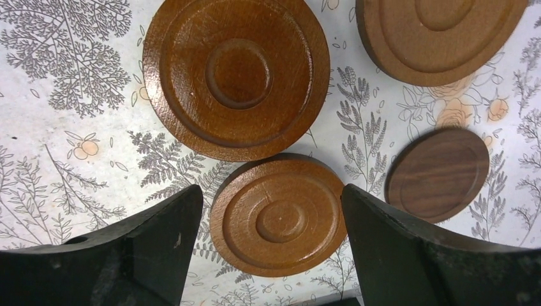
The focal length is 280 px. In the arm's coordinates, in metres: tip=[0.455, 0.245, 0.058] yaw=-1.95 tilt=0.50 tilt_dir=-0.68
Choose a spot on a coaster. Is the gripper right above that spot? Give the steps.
Coaster: at (279, 218)
Where the gripper would land: (262, 160)
Error right in the picture ≈ 0.013 m
Error up in the picture ≈ -0.053 m
Picture right, in the arm's axes = (cos(yaw), sin(yaw)) = (cos(-1.95), sin(-1.95)) = (-0.370, -0.929)
Picture up, in the arm's axes = (-sin(yaw), cos(yaw)) = (0.929, -0.370)
Move = error right * picture right + error up * picture up = 0.013 * (-0.370, -0.929) + (-0.053) * (0.929, -0.370) = (-0.054, 0.008) m
Target = tip + move = (0.455, 0.245) + (-0.054, 0.008) = (0.401, 0.253) m
Distance to move = sqrt((-0.054)^2 + 0.008^2) = 0.055 m
Lined up (within 0.02 m)? 0.055 >= 0.02, so no
